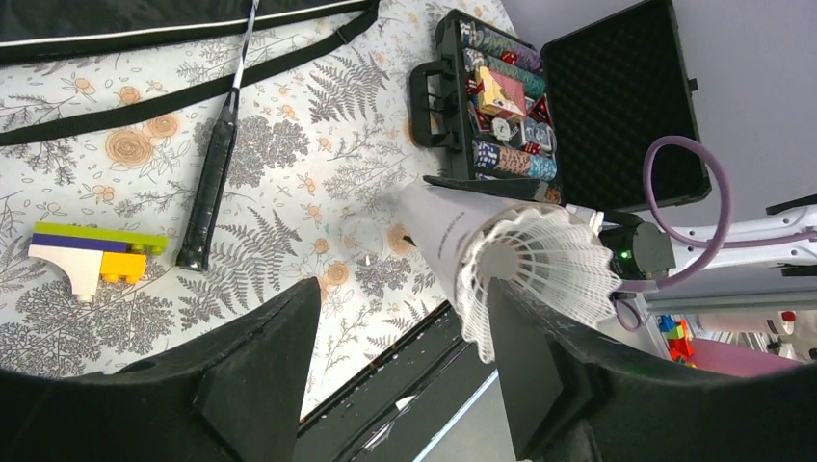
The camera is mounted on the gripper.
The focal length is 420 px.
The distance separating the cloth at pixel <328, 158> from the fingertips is 41.5 cm.
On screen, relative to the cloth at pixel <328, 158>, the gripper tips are lower.
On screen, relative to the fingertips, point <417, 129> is higher.
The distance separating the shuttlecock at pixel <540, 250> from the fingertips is 6.4 cm.
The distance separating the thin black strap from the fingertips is 40.8 cm.
